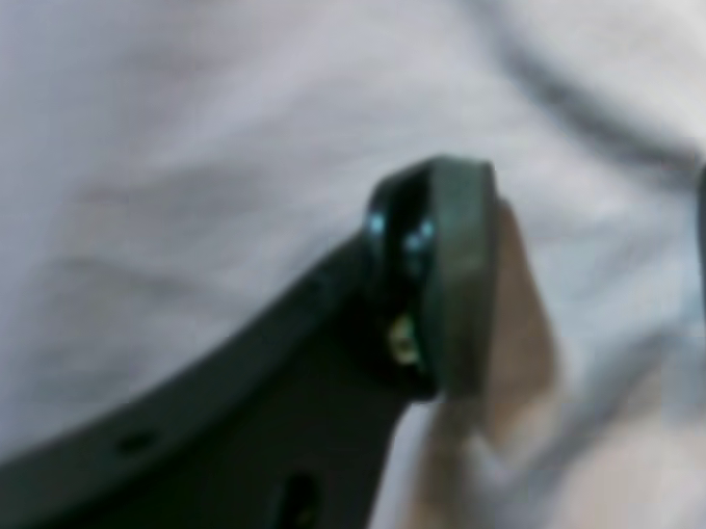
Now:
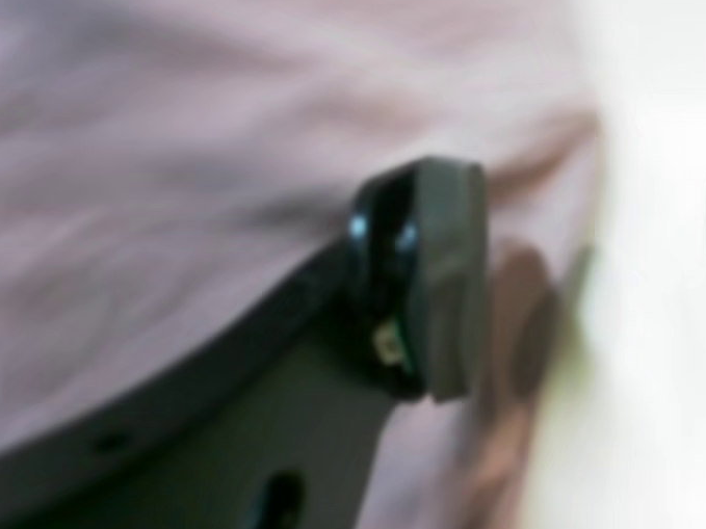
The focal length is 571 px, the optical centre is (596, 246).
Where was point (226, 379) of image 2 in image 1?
on the gripper
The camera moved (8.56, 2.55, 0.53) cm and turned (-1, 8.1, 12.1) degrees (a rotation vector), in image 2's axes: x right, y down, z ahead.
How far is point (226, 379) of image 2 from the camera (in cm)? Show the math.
Same point in image 1: it moves with the camera, so can't triangulate
Depth ≈ 6.2 cm
